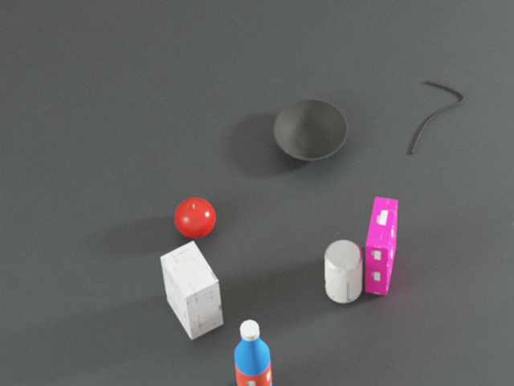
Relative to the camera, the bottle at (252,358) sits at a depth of 3.27 meters.
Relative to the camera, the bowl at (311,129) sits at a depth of 3.70 meters.
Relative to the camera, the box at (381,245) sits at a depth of 3.37 meters.
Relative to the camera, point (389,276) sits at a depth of 3.53 meters.
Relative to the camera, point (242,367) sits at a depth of 3.29 meters.
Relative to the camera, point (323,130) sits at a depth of 3.70 meters.
